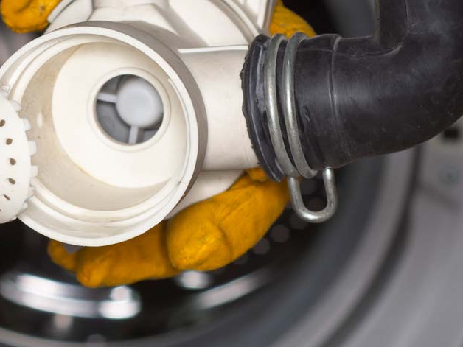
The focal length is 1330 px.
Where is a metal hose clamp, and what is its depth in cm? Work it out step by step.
Pixel: (290, 121)
Edge pixels: (272, 40), (314, 220)
Size in pixels = √((314 - 272)² + (220 - 40)²) = 185 px
Physical size ≈ 5.4 cm
Depth = focal length · physical size / size in pixels = 1330 · 5.4 / 185 = 38.8 cm
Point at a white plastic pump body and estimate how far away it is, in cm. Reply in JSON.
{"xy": [136, 76], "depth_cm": 42.2}
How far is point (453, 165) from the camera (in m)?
0.529
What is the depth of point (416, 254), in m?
0.537
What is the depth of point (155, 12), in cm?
42.3
